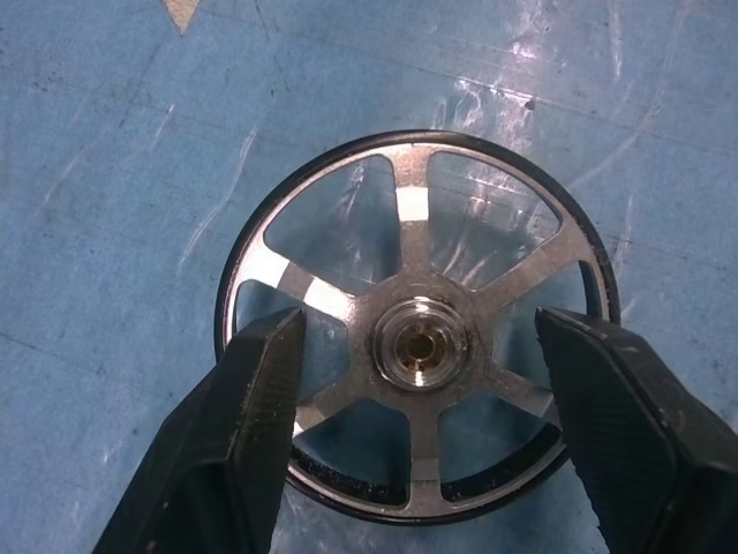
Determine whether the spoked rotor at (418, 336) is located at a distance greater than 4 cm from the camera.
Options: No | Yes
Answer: Yes
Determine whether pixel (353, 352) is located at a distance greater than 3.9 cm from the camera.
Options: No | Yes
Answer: Yes
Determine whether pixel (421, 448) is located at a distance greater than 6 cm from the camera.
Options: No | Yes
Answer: Yes
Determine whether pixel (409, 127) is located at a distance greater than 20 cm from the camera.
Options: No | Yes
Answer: No
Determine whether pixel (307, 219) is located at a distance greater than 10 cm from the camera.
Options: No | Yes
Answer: Yes
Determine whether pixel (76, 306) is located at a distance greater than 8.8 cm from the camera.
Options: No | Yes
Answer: Yes
